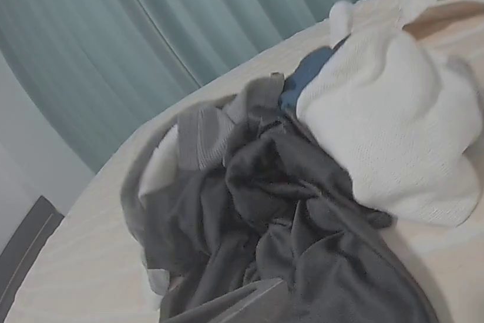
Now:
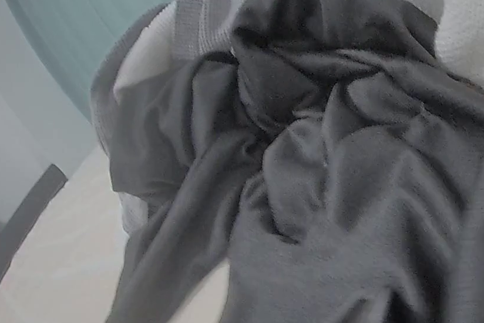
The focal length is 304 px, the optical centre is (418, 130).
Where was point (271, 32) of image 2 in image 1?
[253, 173]
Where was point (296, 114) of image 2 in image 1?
[274, 220]
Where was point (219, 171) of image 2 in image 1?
[227, 261]
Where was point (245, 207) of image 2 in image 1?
[247, 287]
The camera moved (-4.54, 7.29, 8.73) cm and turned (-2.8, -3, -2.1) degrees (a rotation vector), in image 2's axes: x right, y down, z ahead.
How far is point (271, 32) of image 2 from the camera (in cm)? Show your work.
In image 1: (253, 173)
Lens distortion: too large to triangulate
Depth ≈ 14.6 cm
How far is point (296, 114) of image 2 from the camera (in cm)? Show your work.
In image 1: (274, 220)
Lens distortion: too large to triangulate
Depth ≈ 16.7 cm
